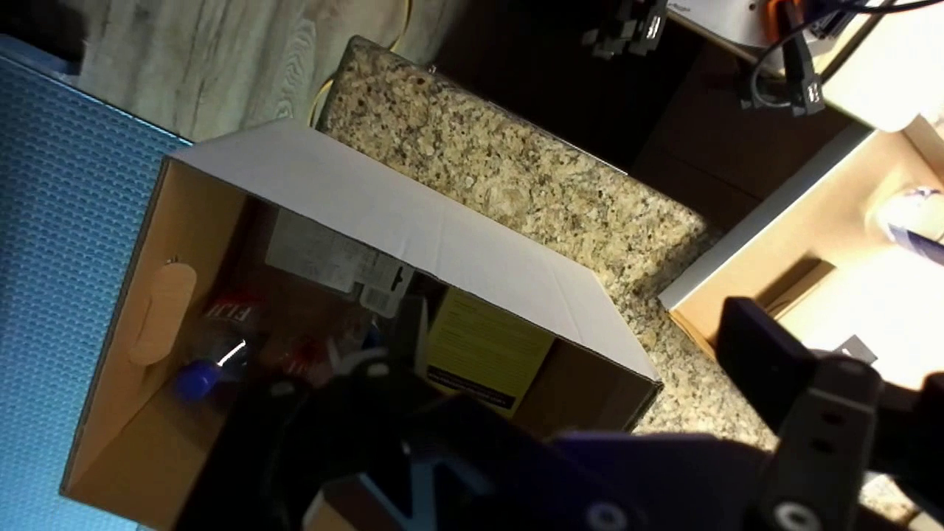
How far away does the bottle near (227, 340) sit from the point where this was shot? -> approx. 54.7 centimetres
In the actual world, the shallow cardboard box near (276, 164) is how far from the bottle near (227, 340)? -> approx. 22.2 centimetres
How far should the jaws open to grab the bottle near (227, 340)? -> approx. 5.8 centimetres
